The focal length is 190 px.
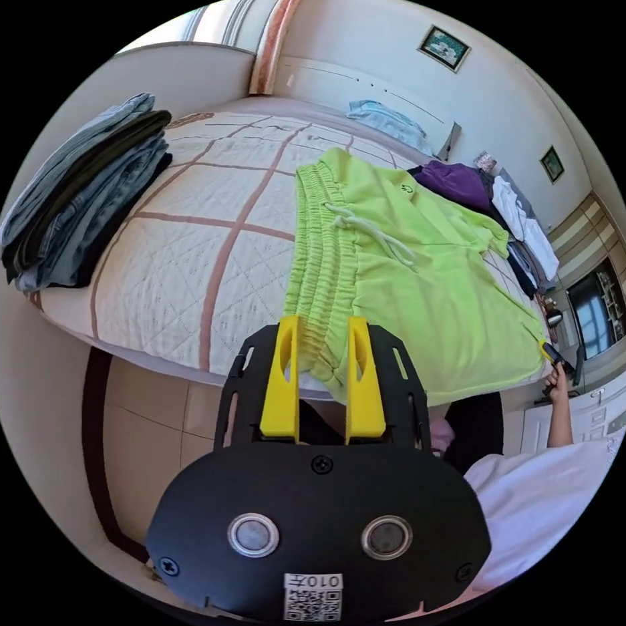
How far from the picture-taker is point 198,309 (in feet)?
0.577

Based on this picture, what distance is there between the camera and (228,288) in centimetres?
18.7

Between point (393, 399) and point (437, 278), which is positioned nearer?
point (393, 399)

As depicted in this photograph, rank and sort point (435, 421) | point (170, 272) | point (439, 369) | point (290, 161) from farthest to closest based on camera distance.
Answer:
point (435, 421) → point (290, 161) → point (439, 369) → point (170, 272)

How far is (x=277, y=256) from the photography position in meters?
0.210

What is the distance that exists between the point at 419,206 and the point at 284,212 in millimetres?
307

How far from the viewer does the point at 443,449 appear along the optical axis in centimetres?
35.5

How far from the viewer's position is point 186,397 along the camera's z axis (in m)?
0.585

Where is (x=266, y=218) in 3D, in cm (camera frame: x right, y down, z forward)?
(-6.3, -12.8, 23.0)

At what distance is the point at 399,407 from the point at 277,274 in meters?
0.176

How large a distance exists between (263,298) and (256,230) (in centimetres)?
9.4

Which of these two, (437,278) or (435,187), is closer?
(437,278)

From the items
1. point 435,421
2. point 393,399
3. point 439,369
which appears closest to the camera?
point 393,399

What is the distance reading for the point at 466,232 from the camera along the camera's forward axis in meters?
0.379

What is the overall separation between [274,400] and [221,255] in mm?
183

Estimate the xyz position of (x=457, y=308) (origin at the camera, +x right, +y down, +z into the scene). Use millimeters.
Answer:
(239, -9, 254)

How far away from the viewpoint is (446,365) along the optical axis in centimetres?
23.4

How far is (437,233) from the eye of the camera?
266 mm

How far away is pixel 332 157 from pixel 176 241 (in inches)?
12.02

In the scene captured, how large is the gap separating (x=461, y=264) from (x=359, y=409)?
34.9cm

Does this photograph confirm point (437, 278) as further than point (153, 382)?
No

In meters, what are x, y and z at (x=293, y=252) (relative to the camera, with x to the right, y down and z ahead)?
(-0.023, -0.072, 0.216)

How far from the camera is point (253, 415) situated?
64 millimetres
